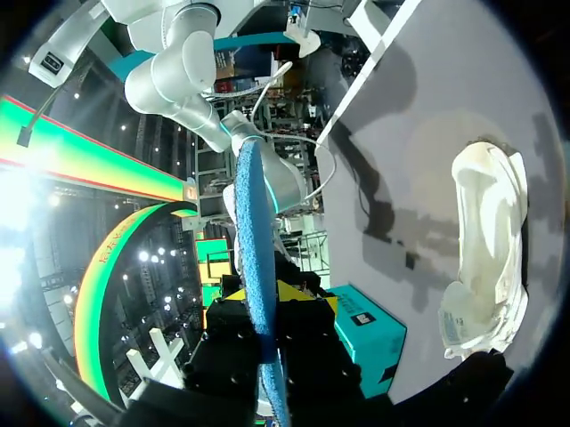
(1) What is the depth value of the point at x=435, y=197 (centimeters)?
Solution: About 23.6 cm
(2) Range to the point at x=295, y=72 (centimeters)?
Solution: About 287.2 cm
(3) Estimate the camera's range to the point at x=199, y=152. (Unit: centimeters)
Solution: About 222.2 cm
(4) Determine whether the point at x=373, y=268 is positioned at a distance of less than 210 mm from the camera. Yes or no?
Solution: No
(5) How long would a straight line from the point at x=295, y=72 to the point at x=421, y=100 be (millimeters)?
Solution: About 3647 mm
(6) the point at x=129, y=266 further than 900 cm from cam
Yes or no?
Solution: No
